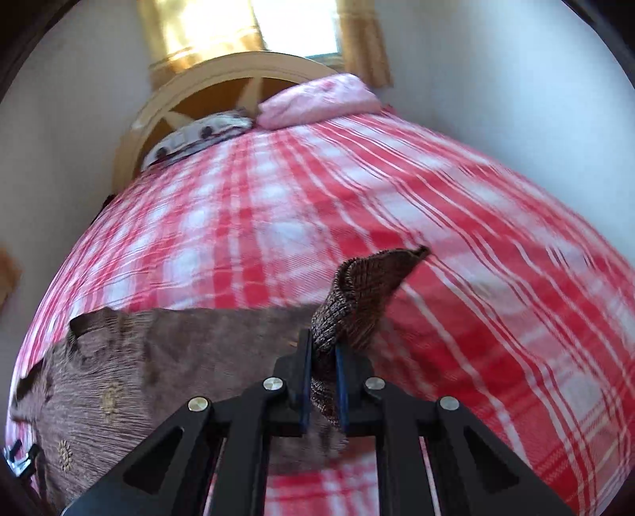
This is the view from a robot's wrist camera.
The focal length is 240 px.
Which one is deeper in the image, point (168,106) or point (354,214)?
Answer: point (168,106)
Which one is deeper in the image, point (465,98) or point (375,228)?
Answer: point (465,98)
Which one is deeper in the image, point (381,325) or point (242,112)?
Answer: point (242,112)
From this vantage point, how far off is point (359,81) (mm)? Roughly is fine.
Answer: about 964 millimeters
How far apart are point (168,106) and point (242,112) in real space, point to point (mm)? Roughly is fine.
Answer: about 523 millimeters
